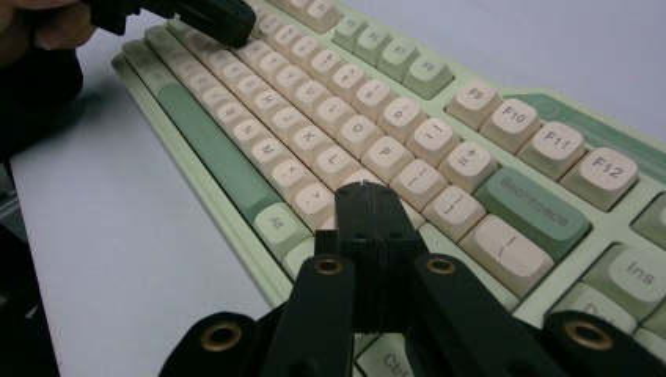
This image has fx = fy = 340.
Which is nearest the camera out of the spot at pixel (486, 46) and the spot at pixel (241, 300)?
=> The spot at pixel (241, 300)
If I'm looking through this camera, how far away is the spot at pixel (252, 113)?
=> 18.7 cm
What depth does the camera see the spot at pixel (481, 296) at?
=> 6.0 cm
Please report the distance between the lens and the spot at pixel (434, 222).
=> 13.3 cm
